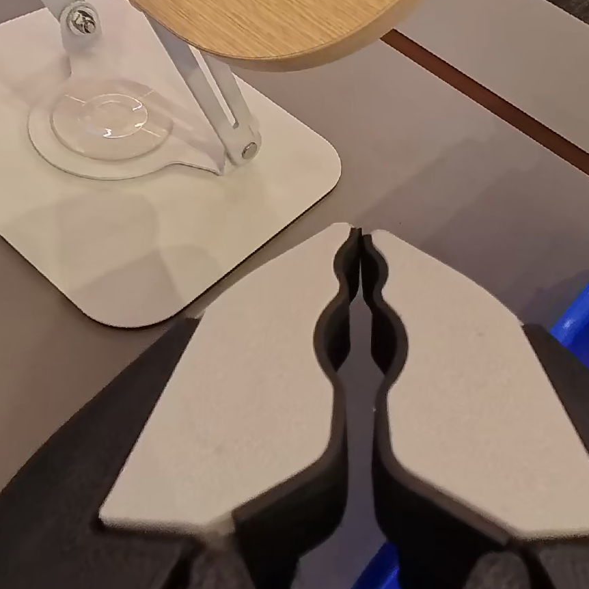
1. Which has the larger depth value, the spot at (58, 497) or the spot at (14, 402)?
spot at (14, 402)
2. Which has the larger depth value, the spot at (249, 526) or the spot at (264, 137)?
spot at (264, 137)
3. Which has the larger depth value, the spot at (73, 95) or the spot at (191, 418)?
spot at (73, 95)
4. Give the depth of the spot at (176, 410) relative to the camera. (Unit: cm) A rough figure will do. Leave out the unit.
8
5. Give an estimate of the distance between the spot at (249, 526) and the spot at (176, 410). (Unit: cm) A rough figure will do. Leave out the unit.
2
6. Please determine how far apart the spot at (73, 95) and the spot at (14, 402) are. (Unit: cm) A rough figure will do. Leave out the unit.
18
